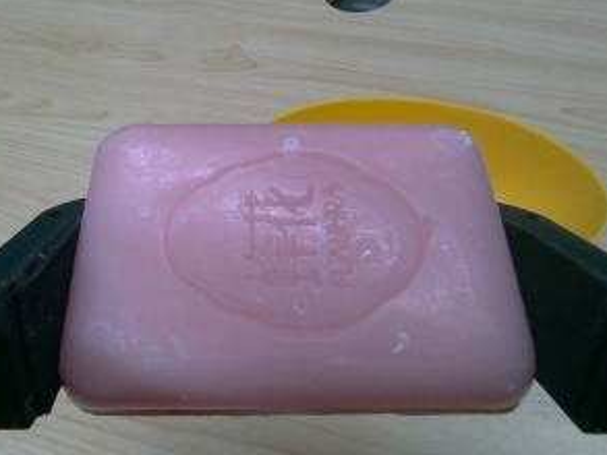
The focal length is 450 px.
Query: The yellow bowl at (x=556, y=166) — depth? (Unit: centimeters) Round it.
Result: About 16 cm from the camera.
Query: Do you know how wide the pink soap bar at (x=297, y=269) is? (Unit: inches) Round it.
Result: Maybe 2 in.
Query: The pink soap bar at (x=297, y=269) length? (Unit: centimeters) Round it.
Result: I'd put the pink soap bar at (x=297, y=269) at 7 cm.
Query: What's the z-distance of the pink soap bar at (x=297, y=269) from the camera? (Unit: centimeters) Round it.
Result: Depth: 7 cm.
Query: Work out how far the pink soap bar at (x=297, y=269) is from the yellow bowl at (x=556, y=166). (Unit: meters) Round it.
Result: I get 0.14 m.
